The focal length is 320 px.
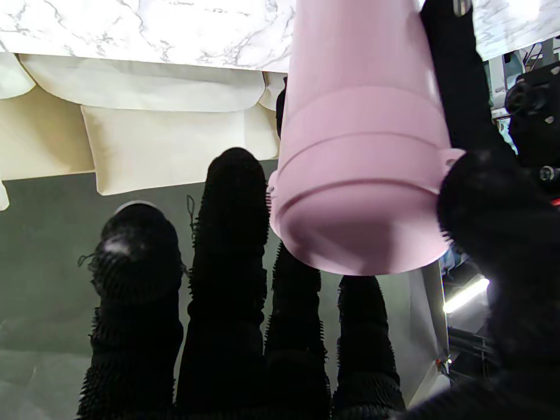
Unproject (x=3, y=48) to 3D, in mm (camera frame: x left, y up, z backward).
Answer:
(295, 173, -337)

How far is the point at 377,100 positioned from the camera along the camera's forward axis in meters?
0.092

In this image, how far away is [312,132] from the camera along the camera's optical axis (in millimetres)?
96

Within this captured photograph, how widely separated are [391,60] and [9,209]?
1.793 feet

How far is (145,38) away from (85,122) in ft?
0.729

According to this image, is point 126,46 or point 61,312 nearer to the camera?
point 126,46

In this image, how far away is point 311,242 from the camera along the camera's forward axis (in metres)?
0.098

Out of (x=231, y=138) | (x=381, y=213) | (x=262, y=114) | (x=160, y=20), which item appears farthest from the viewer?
(x=262, y=114)

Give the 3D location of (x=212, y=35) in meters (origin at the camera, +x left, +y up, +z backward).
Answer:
(0.084, 0.217, -0.398)

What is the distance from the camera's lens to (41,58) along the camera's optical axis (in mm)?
466

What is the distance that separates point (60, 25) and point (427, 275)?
1416 millimetres

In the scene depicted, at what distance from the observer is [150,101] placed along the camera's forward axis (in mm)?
577

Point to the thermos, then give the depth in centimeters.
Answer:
[363, 175], 8.2 centimeters

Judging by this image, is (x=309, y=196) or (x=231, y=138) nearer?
(x=309, y=196)

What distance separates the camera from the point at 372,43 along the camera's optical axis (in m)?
0.103

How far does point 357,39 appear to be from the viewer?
0.341 feet

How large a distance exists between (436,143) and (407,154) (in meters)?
0.011

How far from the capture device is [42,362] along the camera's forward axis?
460 mm
